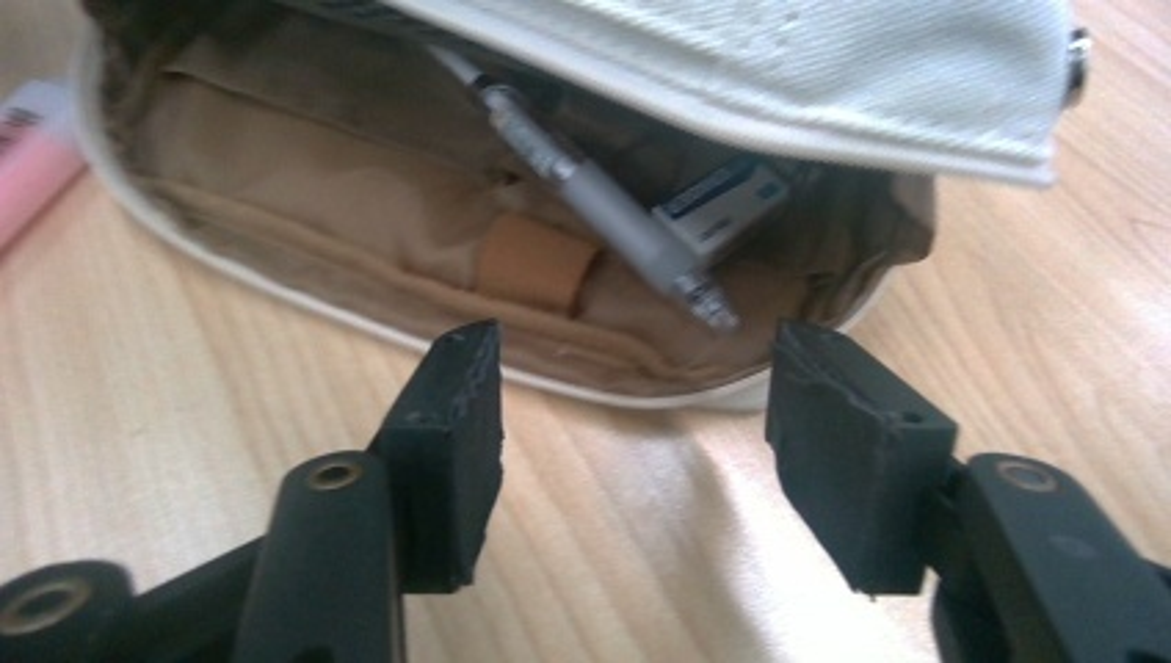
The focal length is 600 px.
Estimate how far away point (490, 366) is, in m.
0.09
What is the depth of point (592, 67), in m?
0.09
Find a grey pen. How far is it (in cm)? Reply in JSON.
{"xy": [653, 250], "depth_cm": 13.0}
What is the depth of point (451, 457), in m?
0.07
